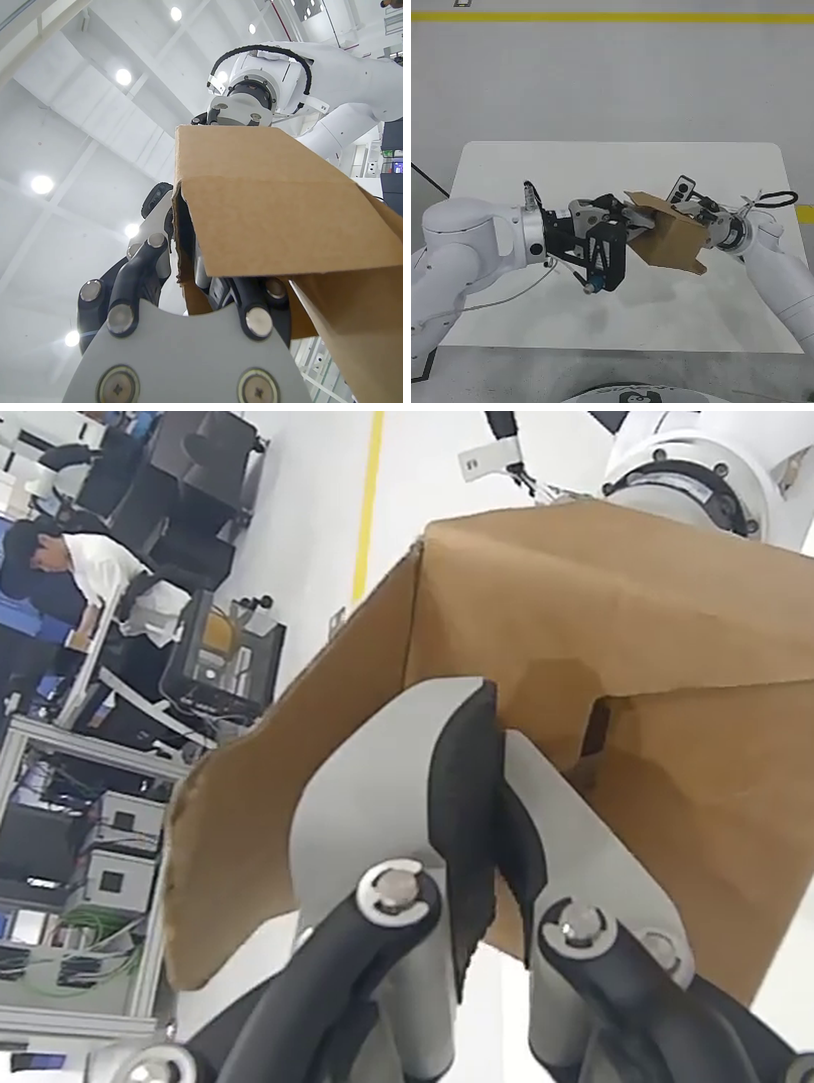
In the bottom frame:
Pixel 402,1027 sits 3.5 in from the camera.
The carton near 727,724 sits 4.6 in from the camera.
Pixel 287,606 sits 135.2 in from the camera.
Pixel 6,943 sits 112.3 in from the camera.
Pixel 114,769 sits 132.1 in from the camera.
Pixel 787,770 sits 4.6 in from the camera.
